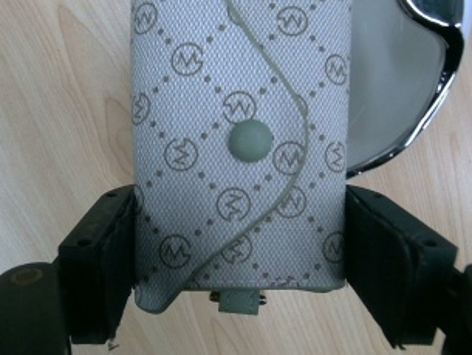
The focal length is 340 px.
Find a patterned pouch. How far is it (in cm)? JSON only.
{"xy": [242, 146], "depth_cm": 8.3}
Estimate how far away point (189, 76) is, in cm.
8.4
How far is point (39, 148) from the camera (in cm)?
20.1
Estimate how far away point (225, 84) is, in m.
0.084
